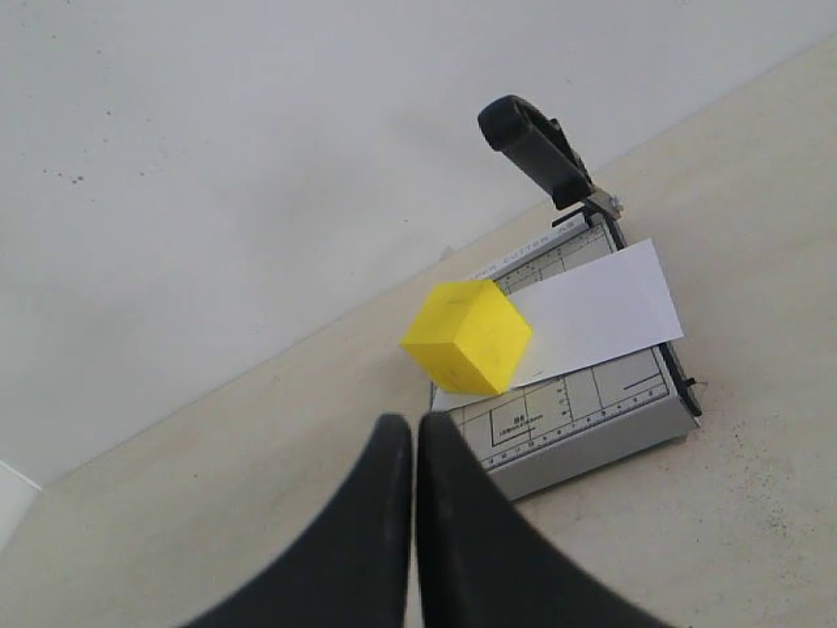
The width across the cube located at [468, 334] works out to 8.1 centimeters.
